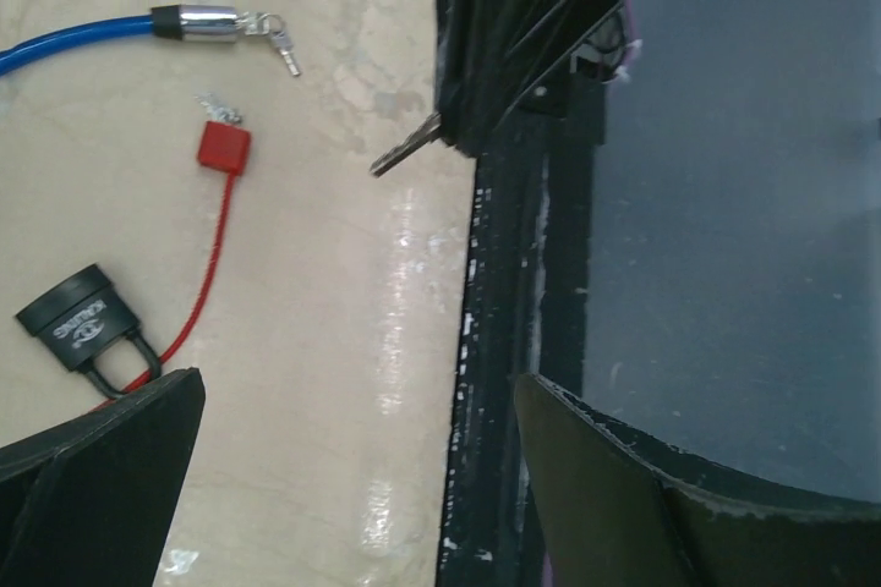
Compared with the lock, does the small key located at (280, 42) have more room between it and the photo's bottom edge?
A) no B) yes
B) yes
For the lock to have a larger x coordinate than the small key located at (280, 42), which way must the x-axis increase across the image: left or right?
A) left B) right
A) left
Of the two sideways gaps around the lock, is the gap to the left border the larger one?
A) no B) yes
A) no
Suppose the small key located at (280, 42) gets nudged to the right in the picture; would it end up more centred?
A) yes B) no
A) yes
